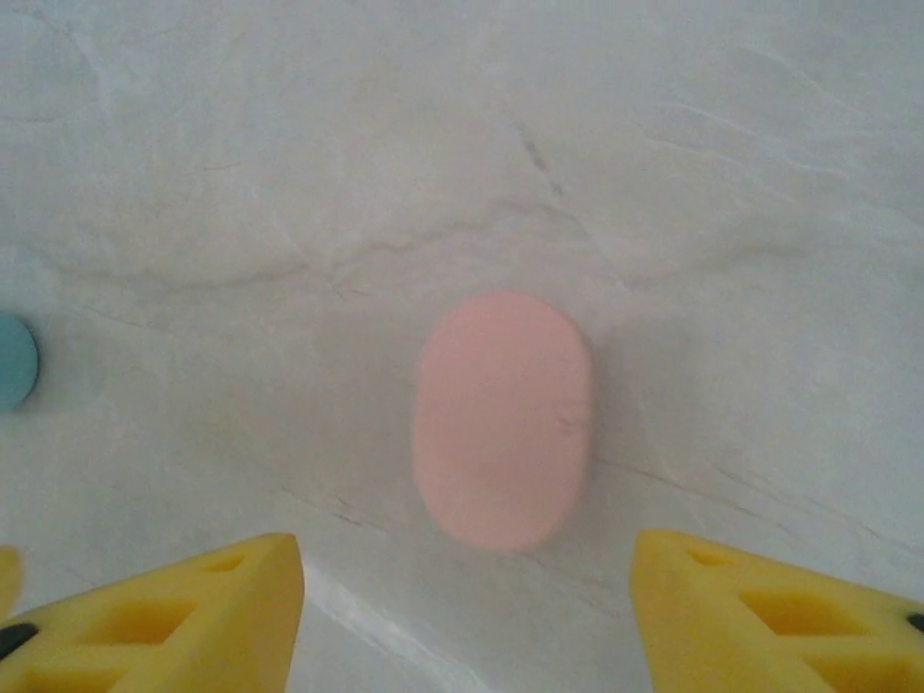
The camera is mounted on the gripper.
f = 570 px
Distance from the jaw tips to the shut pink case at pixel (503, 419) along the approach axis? 0.042 m
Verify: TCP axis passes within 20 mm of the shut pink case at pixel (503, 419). yes
